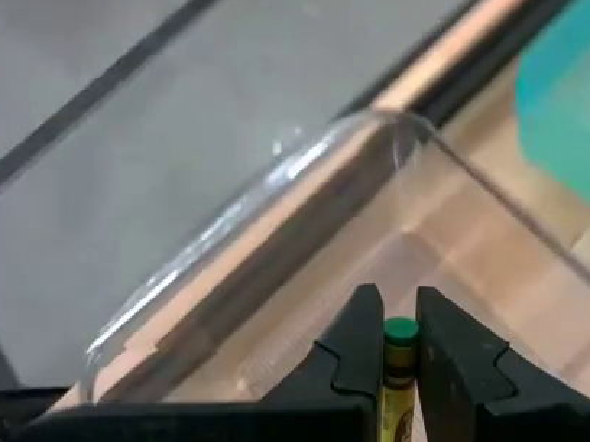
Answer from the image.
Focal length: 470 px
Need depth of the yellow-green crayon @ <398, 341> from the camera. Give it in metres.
0.093 m
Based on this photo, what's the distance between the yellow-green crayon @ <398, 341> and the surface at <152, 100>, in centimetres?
142.8 cm
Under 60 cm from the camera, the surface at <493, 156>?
yes
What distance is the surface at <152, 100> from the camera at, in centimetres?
140.6 cm
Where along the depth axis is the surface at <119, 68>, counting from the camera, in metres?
1.475 m
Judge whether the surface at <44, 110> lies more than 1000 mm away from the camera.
yes
